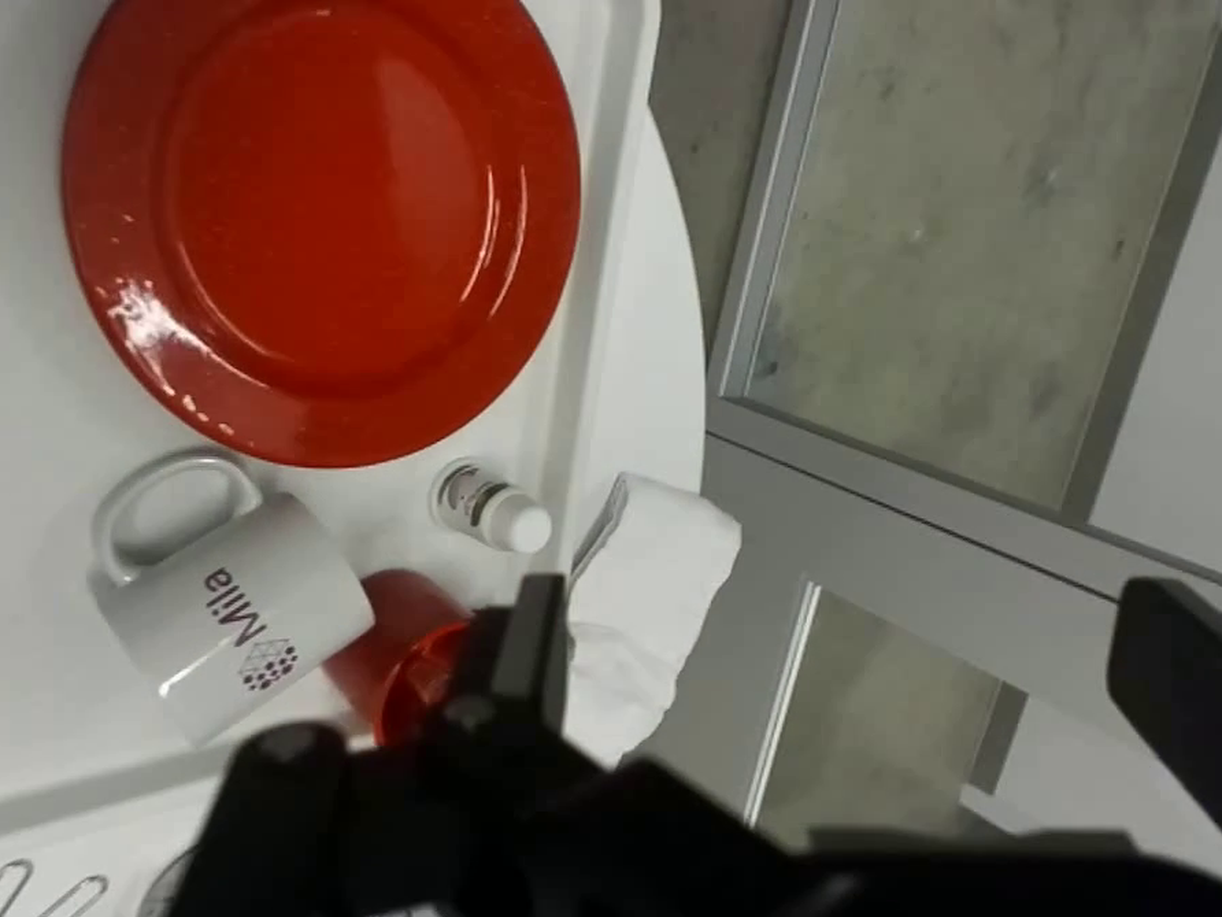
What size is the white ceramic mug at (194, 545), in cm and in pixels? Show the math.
Actual size ≈ 12.0 cm
Edges: (142, 469), (289, 684)
Size in pixels = √((289 − 142)² + (684 − 469)²) = 260 px
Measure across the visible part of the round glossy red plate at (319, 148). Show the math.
Actual size ≈ 24.6 cm
Edges: (69, 233), (576, 233)
Size in pixels = 576 − 69 = 507 px
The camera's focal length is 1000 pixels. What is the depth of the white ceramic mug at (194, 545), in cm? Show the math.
Depth = focal length × actual size / size in pixels = 1000 × 12.0 / 260 = 46.2 cm
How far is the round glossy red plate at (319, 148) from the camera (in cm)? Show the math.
Depth = focal length × actual size / size in pixels = 1000 × 24.6 / 507 = 48.5 cm
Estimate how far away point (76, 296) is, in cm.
42.0
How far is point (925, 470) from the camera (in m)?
1.568
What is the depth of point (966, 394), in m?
2.547
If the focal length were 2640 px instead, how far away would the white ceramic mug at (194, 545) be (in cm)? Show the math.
Depth = focal length × actual size / size in pixels = 2640 × 12.0 / 260 = 121.8 cm
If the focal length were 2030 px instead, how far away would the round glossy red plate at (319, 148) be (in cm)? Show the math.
Depth = focal length × actual size / size in pixels = 2030 × 24.6 / 507 = 98.5 cm
